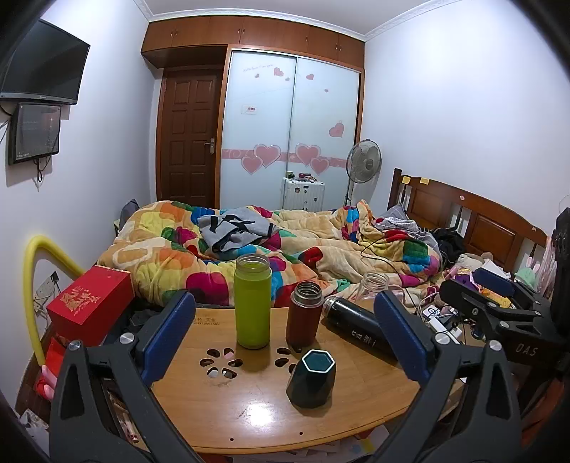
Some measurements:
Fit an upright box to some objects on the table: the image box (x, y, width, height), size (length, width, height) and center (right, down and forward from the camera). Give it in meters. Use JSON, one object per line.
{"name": "dark green faceted cup", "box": [286, 349, 50, 59], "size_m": [0.059, 0.057, 0.092], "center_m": [0.035, 0.225, 0.266]}
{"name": "brown bottle", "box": [286, 281, 37, 67], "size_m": [0.055, 0.037, 0.127], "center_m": [0.032, 0.163, 0.383]}

